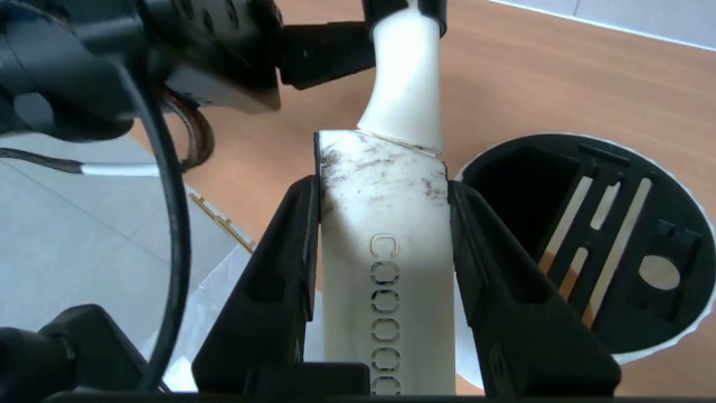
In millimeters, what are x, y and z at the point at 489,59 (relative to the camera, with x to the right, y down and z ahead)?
(229, -241, 628)

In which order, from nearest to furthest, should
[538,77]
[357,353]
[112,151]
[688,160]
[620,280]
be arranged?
[357,353] < [620,280] < [688,160] < [538,77] < [112,151]

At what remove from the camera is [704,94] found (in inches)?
19.78

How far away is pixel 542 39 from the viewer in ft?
2.084

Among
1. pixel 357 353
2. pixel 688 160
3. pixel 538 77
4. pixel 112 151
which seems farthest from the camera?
pixel 112 151

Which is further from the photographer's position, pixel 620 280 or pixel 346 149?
pixel 620 280

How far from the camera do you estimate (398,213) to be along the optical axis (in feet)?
0.431

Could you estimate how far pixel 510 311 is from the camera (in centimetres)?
8.1

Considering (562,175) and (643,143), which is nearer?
(562,175)

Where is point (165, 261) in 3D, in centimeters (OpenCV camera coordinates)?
(-62.8, 20.3, 119.0)

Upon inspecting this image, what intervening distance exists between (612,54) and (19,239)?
1262 millimetres

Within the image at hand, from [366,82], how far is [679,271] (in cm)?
54.0

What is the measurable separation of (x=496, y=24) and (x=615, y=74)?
0.231 m

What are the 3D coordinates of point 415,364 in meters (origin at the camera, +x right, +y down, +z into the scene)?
(0.021, 0.058, 0.127)

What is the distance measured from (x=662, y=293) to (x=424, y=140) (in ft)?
0.562

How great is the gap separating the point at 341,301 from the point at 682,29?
2.301ft

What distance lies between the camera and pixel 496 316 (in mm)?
87

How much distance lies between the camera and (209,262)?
1344mm

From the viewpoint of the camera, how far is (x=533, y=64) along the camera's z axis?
23.78 inches

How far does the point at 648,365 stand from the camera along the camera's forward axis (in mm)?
346

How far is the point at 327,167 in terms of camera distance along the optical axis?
0.442 ft

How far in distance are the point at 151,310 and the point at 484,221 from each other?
54.69 inches

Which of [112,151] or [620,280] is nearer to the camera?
[620,280]
